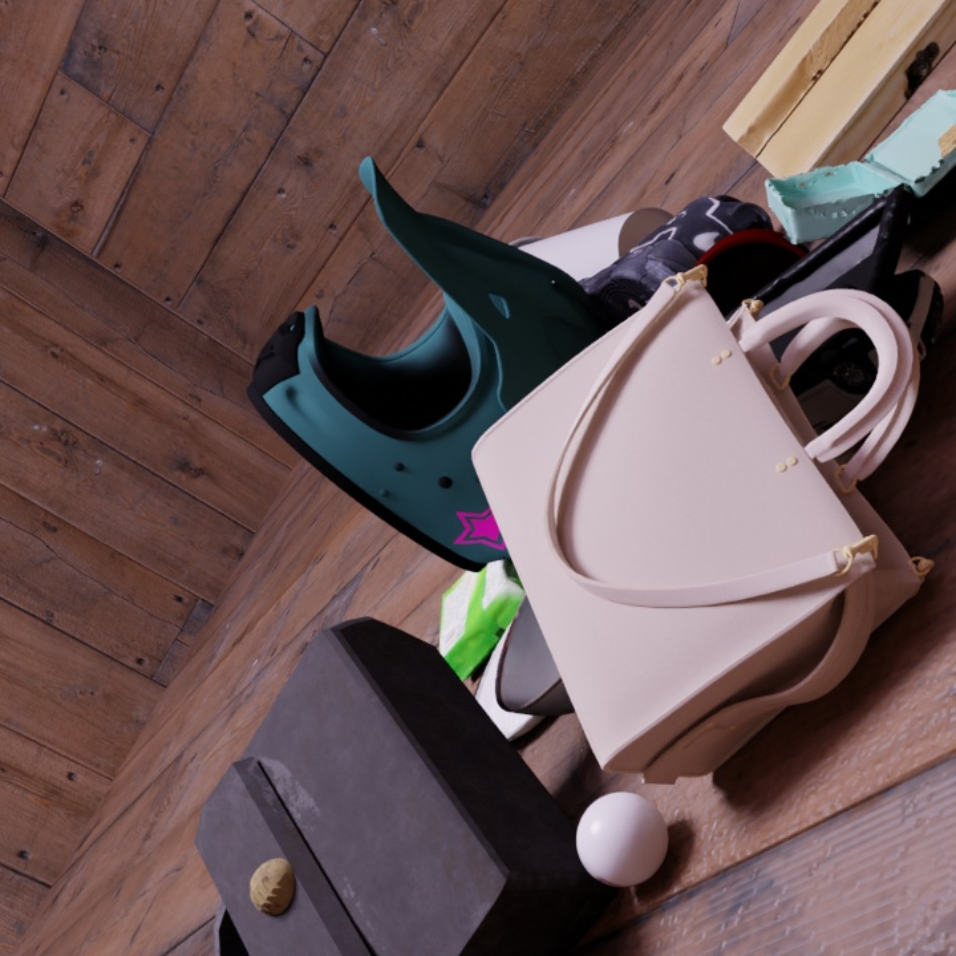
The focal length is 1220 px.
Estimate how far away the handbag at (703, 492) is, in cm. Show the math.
Edge pixels: (700, 266), (700, 777)
Actual size: about 22.1 cm
Size in pixels = 777 - 266 = 511 px
Depth = focal length * actual size / size in pixels = 1220 * 22.1 / 511 = 52.8 cm
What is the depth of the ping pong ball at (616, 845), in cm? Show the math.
Edge pixels: (621, 791), (621, 888)
Actual size: about 4.2 cm
Size in pixels = 888 - 791 = 97 px
Depth = focal length * actual size / size in pixels = 1220 * 4.2 / 97 = 52.8 cm
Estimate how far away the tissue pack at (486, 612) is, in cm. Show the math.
Edge pixels: (510, 561), (445, 660)
Actual size: about 9.1 cm
Size in pixels = sqrt((510 - 445)^2 + (660 - 561)^2) = 118 px
Depth = focal length * actual size / size in pixels = 1220 * 9.1 / 118 = 94.1 cm
